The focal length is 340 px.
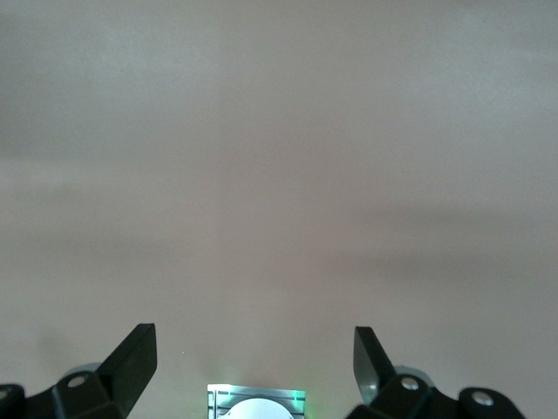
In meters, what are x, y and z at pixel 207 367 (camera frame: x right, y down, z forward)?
(-0.144, 0.304, 0.650)

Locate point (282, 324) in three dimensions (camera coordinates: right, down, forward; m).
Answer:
(0.003, 0.209, 0.620)

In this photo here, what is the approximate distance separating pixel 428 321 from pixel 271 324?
0.285 meters

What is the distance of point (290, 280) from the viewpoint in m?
0.597

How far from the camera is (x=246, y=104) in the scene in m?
0.525

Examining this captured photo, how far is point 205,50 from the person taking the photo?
507mm

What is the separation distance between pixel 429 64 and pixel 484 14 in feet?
0.321

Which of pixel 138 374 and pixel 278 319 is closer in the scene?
pixel 138 374

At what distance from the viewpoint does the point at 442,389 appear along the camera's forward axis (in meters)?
0.642

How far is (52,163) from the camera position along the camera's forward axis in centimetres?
55.9

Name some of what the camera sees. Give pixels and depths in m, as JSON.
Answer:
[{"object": "table", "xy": [253, 340], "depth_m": 0.630}]

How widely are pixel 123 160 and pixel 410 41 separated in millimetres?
484

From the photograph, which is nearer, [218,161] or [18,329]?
[218,161]

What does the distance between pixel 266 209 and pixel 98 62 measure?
0.346 metres

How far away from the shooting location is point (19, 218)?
23.04 inches

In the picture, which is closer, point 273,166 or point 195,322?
point 273,166

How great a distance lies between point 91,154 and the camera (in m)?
0.553

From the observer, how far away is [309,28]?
0.495 meters
